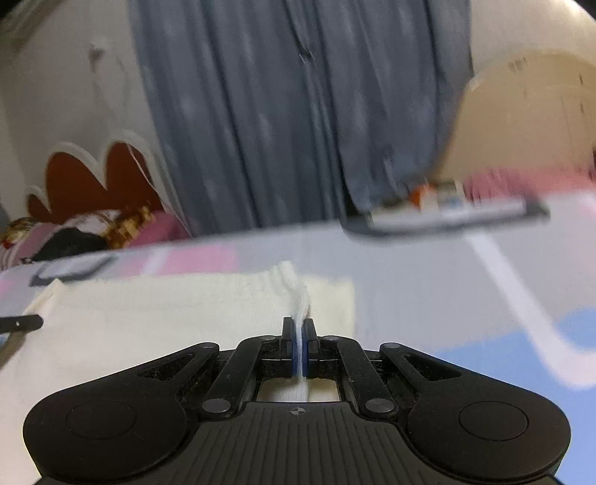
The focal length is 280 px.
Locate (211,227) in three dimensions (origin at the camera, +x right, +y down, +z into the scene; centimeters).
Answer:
(-39.0, -15.2, 122.0)

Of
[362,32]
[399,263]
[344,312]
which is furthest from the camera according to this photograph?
[362,32]

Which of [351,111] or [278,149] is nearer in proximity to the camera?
[351,111]

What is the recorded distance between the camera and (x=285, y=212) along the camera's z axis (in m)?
1.172

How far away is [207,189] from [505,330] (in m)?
1.140

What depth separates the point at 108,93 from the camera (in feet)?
3.154

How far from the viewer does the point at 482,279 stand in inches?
6.52

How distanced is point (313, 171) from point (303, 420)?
1109 millimetres

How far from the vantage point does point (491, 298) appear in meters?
0.151

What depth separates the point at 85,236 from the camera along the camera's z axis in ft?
2.667

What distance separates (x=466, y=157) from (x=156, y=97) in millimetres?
1318

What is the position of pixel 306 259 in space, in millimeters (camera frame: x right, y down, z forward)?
(8, -2, 228)

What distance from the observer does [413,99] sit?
0.803 m

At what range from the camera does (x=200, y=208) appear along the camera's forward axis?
46.31 inches

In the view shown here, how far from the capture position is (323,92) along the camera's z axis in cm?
88.2

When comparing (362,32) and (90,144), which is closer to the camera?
(362,32)

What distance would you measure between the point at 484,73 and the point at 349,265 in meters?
1.168

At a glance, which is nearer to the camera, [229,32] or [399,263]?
[399,263]

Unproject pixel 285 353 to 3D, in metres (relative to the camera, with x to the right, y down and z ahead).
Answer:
(-0.004, 0.033, 0.095)

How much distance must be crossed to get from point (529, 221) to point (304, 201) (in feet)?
3.268

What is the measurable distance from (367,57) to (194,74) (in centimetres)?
65.0

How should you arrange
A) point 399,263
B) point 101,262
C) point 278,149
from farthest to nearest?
point 278,149 → point 101,262 → point 399,263

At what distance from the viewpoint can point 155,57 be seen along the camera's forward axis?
796mm
